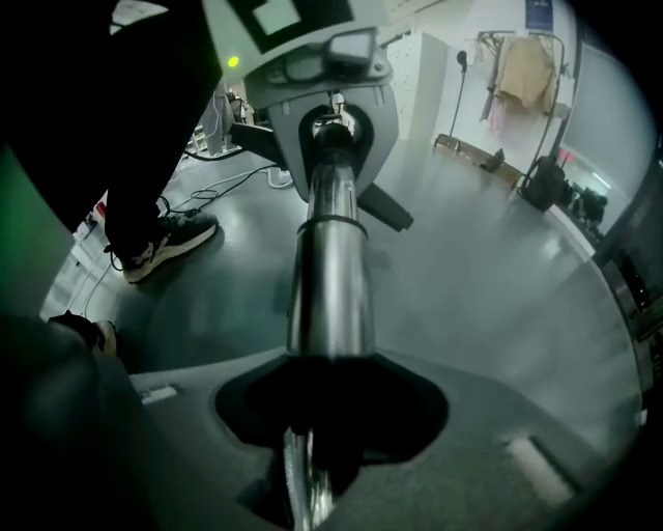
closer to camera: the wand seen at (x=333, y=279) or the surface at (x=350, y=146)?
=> the wand seen at (x=333, y=279)
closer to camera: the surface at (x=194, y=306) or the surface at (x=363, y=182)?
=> the surface at (x=363, y=182)
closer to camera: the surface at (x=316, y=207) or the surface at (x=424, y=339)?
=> the surface at (x=316, y=207)
